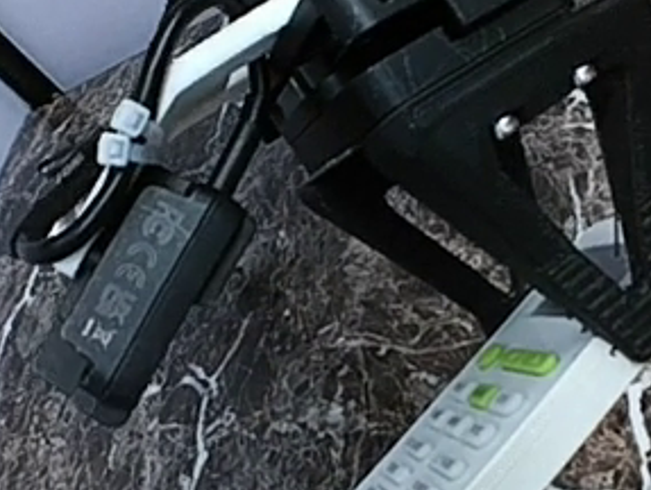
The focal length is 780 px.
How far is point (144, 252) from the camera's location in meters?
0.15

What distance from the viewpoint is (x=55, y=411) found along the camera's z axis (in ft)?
1.64

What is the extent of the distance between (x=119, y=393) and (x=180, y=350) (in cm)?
32.0

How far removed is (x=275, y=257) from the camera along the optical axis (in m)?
0.46

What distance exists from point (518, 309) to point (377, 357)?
18.1cm

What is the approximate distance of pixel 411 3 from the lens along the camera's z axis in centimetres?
13.0

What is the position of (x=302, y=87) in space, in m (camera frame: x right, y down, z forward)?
(-0.005, -0.032, 0.158)

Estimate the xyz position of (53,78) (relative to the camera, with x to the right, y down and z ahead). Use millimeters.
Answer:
(-328, -204, 889)

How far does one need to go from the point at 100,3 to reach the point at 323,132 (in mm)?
718

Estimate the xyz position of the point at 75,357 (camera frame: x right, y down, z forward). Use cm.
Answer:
(-4.9, 2.1, 14.6)

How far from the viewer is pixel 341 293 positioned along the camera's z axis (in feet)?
1.37

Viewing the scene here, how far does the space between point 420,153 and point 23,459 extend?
0.45 metres

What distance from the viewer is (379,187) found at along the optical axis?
209mm

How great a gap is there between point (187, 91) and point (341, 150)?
36 millimetres

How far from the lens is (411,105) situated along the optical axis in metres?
0.13

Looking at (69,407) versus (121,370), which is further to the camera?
(69,407)

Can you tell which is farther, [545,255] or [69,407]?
[69,407]

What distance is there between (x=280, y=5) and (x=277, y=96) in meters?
0.03

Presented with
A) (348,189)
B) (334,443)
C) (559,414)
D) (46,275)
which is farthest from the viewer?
(46,275)

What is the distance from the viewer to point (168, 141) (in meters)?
0.16

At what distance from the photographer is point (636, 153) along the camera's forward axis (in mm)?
148

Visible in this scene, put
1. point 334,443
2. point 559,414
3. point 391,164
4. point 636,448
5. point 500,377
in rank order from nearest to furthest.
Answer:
point 391,164 < point 559,414 < point 500,377 < point 636,448 < point 334,443
